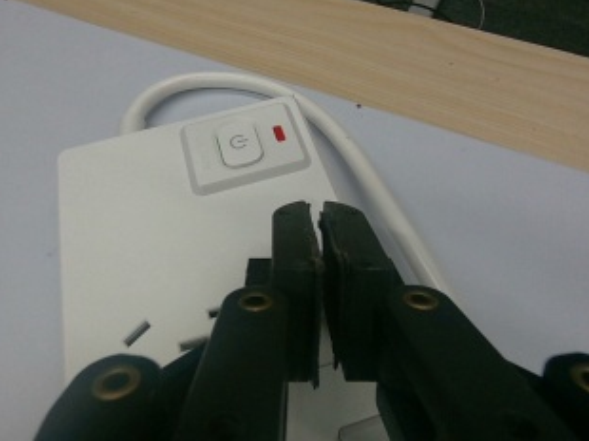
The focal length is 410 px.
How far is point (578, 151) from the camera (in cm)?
19.2
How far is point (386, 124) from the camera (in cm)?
17.2
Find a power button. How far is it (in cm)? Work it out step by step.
Position in the image: (236, 134)
Endpoints: (221, 148), (258, 138)
Apparent size = √((258 − 221)² + (148 − 138)²) = 38 px
Real size ≈ 1.2 cm
Distance = focal length × real size ÷ apparent size = 410 × 1.2 ÷ 38 = 12.9 cm
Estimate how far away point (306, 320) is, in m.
0.075
